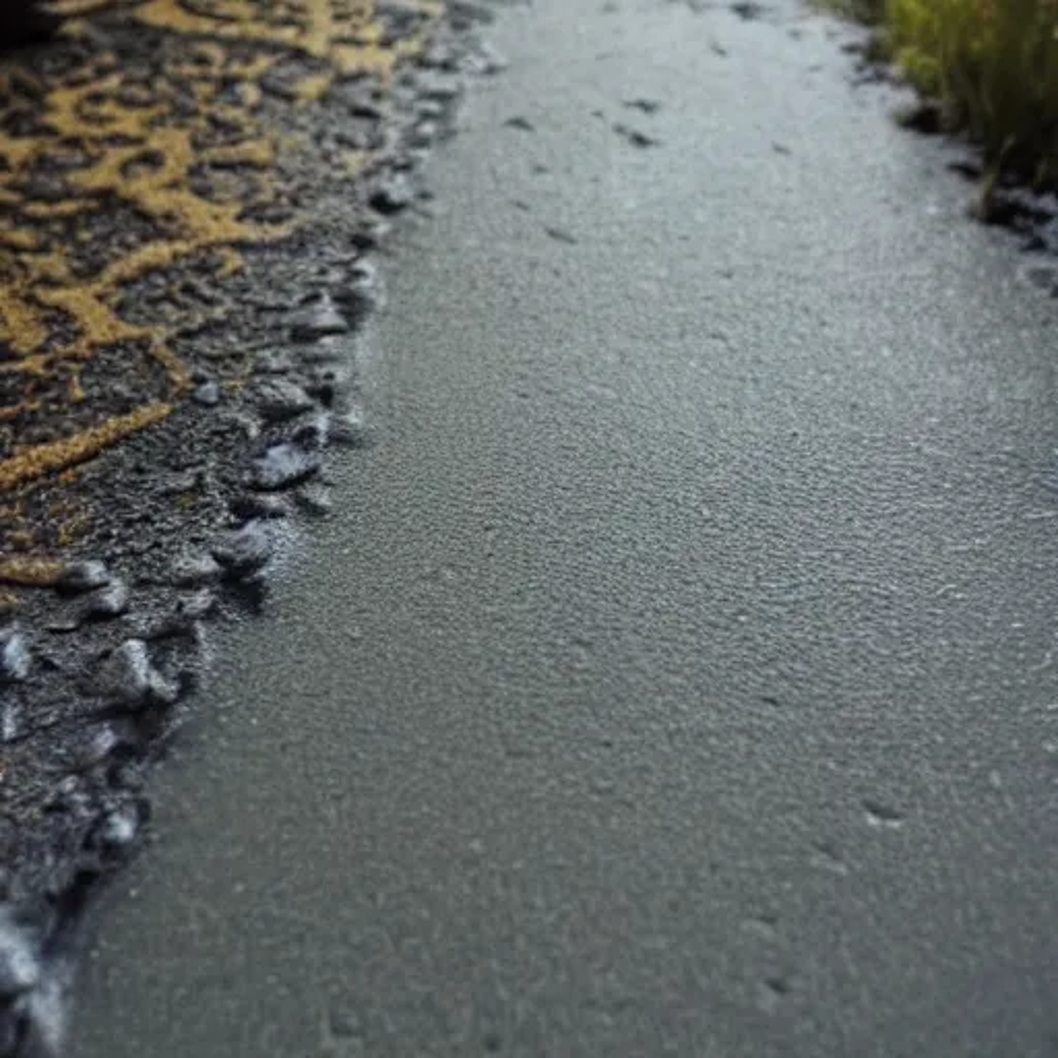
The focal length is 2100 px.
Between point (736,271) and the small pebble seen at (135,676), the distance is 36.6 cm.
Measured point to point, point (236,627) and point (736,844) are 20.5 cm apart.
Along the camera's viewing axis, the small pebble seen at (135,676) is 74.9 cm out.
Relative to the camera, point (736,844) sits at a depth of 68.5 cm.
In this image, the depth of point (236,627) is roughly 76.9 cm.
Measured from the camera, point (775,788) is 70.2 cm away.
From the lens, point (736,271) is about 96.9 cm away.
